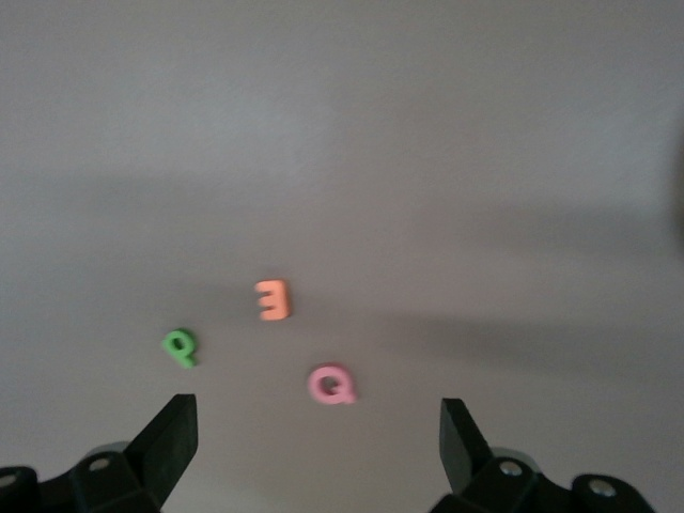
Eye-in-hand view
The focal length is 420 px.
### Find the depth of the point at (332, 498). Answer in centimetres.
That's 36 cm.

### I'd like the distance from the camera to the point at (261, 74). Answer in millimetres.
The camera is 297 mm from the point at (261, 74).

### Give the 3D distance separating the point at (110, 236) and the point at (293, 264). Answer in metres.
Around 0.16 m.

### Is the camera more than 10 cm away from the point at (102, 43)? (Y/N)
Y

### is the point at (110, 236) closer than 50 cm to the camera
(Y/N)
Y

